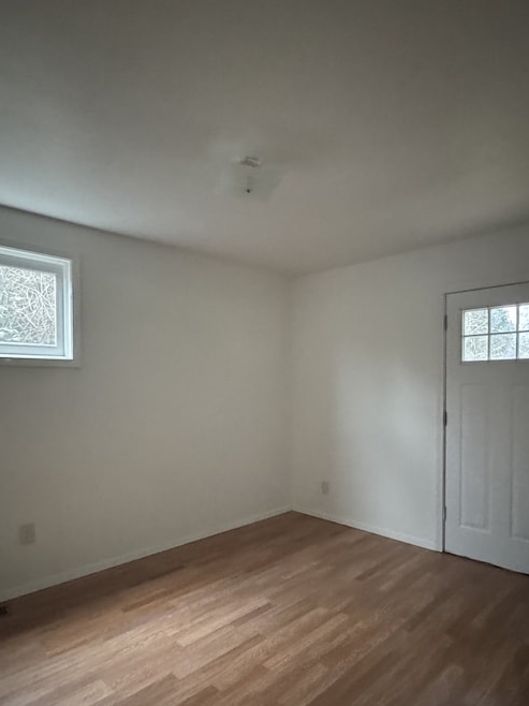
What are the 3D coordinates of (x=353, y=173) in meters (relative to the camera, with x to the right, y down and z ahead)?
(0.46, -0.91, 2.26)

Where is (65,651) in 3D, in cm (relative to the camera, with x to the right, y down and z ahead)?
(-102, 153, 205)

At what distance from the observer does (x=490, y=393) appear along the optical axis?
9.94 feet

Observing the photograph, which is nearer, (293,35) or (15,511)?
(293,35)

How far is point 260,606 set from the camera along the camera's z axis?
7.99 ft

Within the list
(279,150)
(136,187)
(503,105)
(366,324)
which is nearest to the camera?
(503,105)

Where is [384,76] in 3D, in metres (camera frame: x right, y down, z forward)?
(0.43, -0.97, 1.58)

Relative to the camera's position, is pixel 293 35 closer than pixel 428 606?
Yes

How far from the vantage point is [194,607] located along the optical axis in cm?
244

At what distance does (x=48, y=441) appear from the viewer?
282 centimetres

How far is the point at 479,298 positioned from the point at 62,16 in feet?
9.45

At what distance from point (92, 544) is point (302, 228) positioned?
271cm

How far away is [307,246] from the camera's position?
11.3ft

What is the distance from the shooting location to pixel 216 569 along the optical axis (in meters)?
2.97

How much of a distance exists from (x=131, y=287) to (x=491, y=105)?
8.26 ft

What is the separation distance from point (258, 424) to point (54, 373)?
75.3 inches

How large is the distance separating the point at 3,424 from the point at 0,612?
3.67 ft

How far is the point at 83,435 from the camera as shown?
117 inches

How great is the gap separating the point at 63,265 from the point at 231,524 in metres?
2.56

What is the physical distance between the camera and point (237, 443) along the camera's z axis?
3.92 m

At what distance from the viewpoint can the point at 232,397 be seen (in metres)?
3.90

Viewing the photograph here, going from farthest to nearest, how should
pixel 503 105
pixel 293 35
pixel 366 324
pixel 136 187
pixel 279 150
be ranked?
pixel 366 324, pixel 136 187, pixel 279 150, pixel 503 105, pixel 293 35

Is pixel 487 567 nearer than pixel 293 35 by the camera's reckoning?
No
